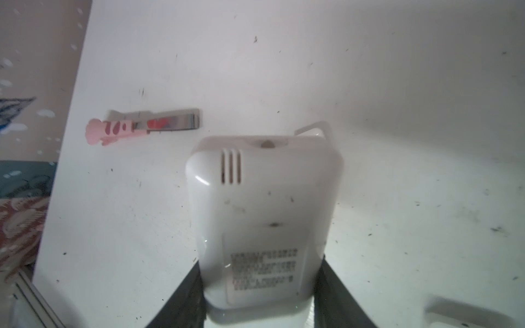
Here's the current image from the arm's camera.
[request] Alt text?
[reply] A dark gripper is at a white rounded plastic device above a scuffed white surface, with a small pink-handled item nearby.
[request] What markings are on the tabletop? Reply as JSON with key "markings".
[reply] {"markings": "small dark specks and scuffs"}
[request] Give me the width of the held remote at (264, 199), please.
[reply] about 0.051 meters
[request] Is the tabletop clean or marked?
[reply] Marked and speckled
